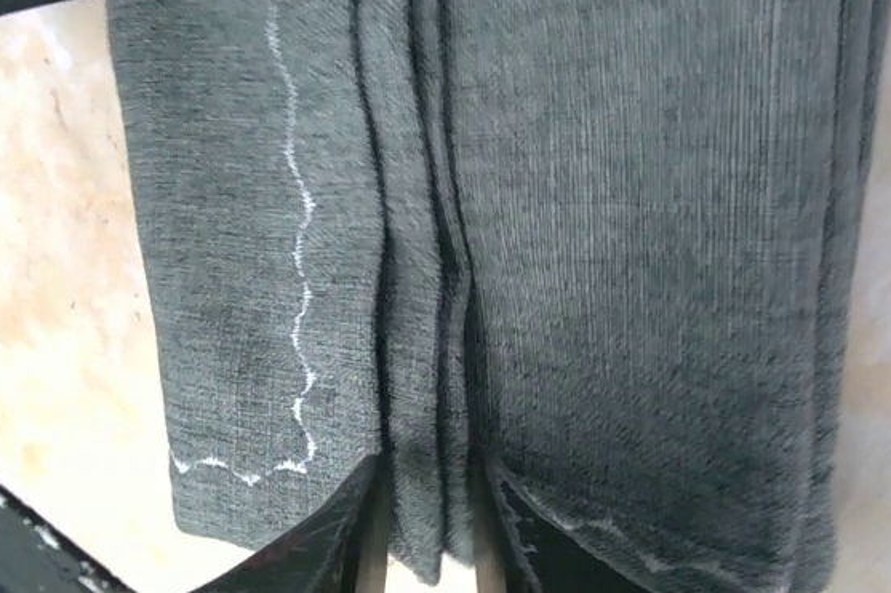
> How far away is the cloth seen at column 498, row 191 from the hand's fingertips?
a: 1.8 cm
b: 5.9 cm
c: 2.7 cm
d: 4.0 cm
b
